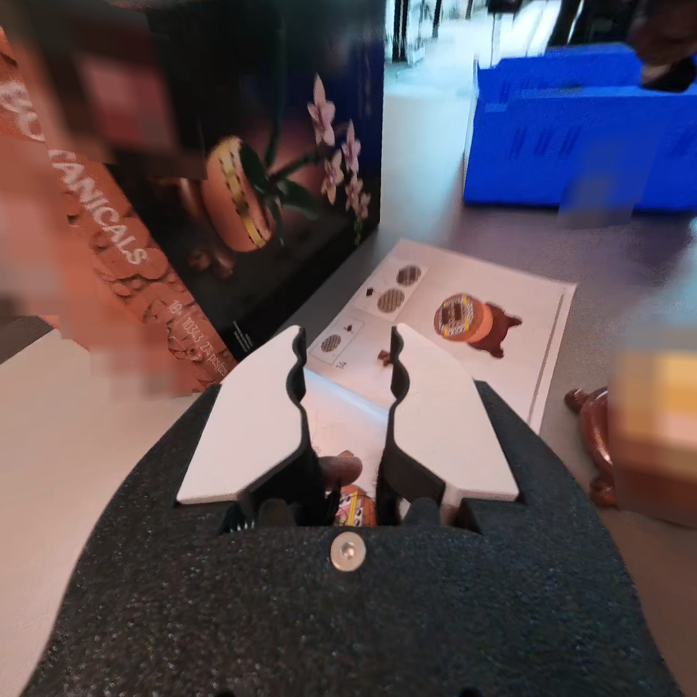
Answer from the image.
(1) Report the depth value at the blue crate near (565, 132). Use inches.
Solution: approx. 10.9 inches
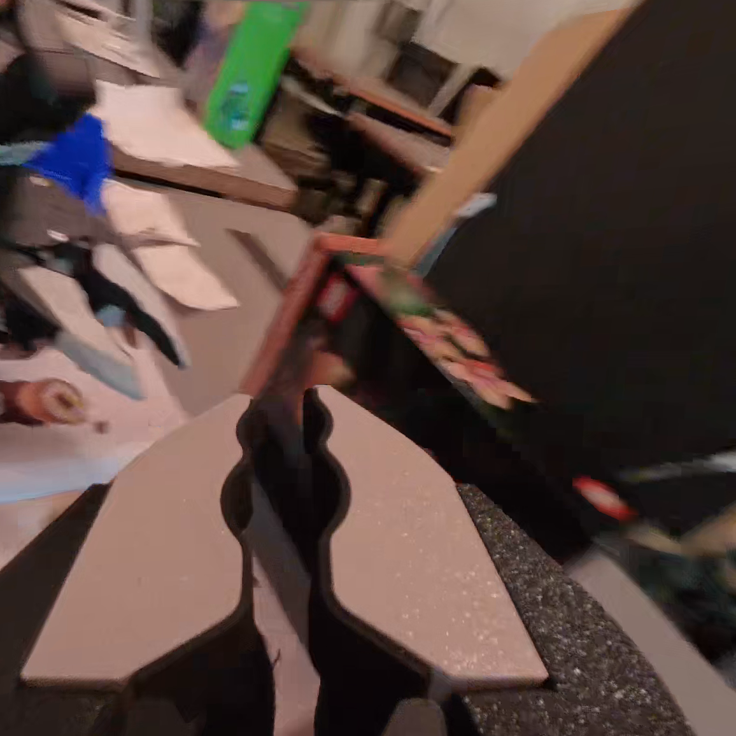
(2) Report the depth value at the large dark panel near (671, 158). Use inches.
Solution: approx. 14.8 inches
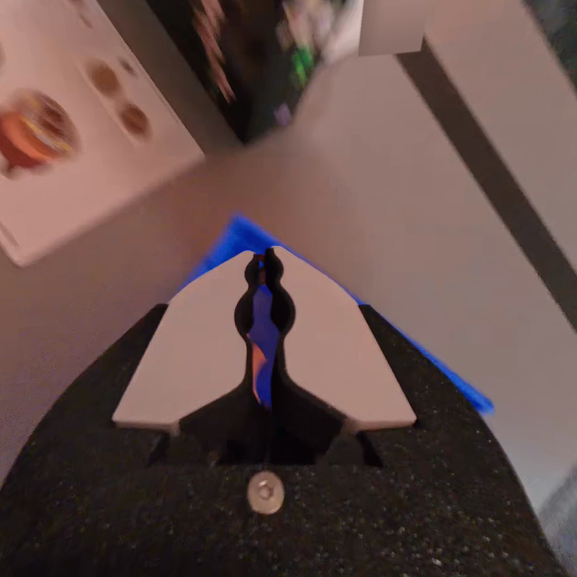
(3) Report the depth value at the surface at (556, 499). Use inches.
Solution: approx. 48.1 inches
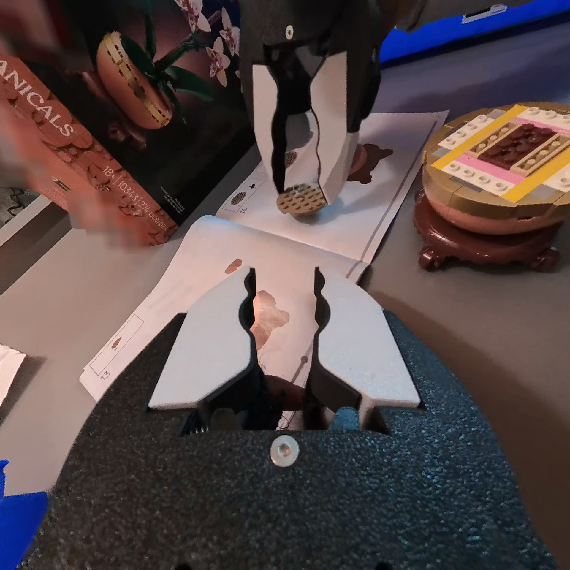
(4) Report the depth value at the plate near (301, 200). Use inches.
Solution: approx. 8.3 inches
